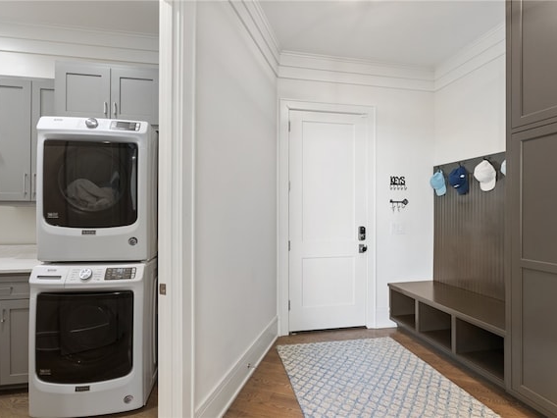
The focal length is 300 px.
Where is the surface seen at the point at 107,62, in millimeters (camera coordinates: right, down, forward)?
(-1513, -1295, 2616)

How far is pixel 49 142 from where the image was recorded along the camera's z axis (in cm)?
180

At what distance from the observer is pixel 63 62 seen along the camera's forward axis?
224 centimetres

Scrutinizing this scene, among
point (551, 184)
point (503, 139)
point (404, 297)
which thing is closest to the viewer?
point (551, 184)

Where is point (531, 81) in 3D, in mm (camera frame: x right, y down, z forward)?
(1495, -754, 1843)

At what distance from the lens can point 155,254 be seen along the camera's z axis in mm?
2076

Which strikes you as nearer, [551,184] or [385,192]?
[551,184]

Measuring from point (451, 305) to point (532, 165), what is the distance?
1.27 m

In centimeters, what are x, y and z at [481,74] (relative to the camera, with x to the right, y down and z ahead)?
(189, -126, 289)

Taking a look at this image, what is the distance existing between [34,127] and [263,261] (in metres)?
2.10

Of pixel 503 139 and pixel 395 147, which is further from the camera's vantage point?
pixel 395 147

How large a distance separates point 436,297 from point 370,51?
2.44 m

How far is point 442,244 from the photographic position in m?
3.30

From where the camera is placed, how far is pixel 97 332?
1805mm

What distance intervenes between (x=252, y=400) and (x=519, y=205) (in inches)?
82.5

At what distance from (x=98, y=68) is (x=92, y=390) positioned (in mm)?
2256

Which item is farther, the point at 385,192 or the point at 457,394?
the point at 385,192

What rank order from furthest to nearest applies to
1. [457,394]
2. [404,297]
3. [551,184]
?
[404,297]
[457,394]
[551,184]

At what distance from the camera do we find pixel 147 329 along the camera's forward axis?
6.29 ft

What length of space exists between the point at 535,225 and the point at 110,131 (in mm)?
2604

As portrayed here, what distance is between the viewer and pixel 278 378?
2.27 meters

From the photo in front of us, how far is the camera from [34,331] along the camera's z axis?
68.9 inches

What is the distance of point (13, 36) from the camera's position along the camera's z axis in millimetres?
2437
